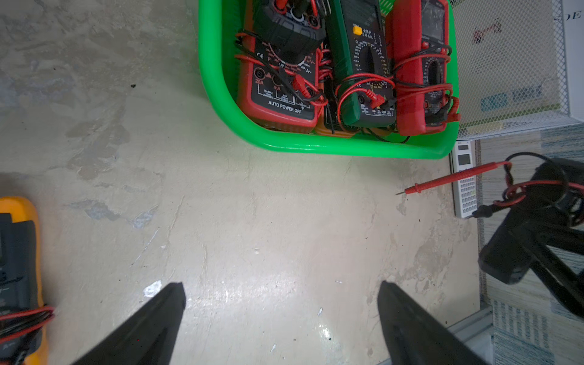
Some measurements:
- Could you check which is nearer to the camera, the spot at pixel (x=288, y=128) or the spot at pixel (x=459, y=205)?
- The spot at pixel (x=288, y=128)
- What is the distance between the spot at pixel (x=523, y=351) and the spot at pixel (x=459, y=205), measured point to point?
- 37.2 centimetres
- Let me know the depth of the spot at pixel (x=428, y=203).
- 43.6 centimetres
- Check if the spot at pixel (x=469, y=294) is closer to camera than the spot at pixel (x=467, y=66). (yes/no)
- No
- Compute the depth of the spot at pixel (x=523, y=351) in camera coordinates.
- 49.1 centimetres
